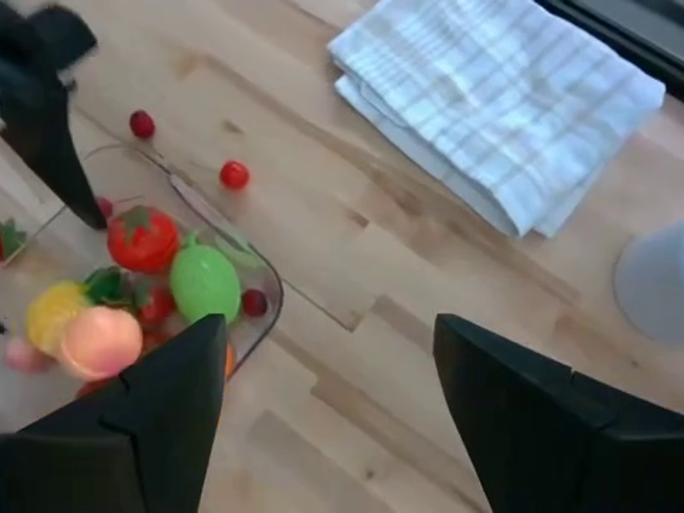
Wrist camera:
how far is the spot at pixel <465, 415> from the spot at pixel <177, 257> in real life
In mm, please. Return JSON. Answer: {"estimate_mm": 298}
how far is the spot at pixel <181, 284> from the spot at pixel <167, 70> in real life
In mm, please. Return JSON. Answer: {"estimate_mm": 224}
how far is the spot at pixel <237, 99> from the spot at pixel <674, 418> in real life
In mm, please. Return JSON. Answer: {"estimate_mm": 422}
Could you check which is nearer to the camera, the spot at pixel <181, 284> or the spot at pixel <167, 70>? Return JSON. Answer: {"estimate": "spot at pixel <181, 284>"}
The spot at pixel <674, 418> closer than the spot at pixel <237, 99>? Return JSON. Answer: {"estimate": true}
Find the distance between the spot at pixel <479, 411> and the camera. In mm, please. Return JSON. Answer: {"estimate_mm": 90}
So how far away from us is the spot at pixel <177, 257> in this picture, in mm? Return JSON. Answer: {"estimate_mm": 349}
Need depth of the spot at pixel <465, 415> from the camera. In mm, please. Return JSON. Answer: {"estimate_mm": 95}
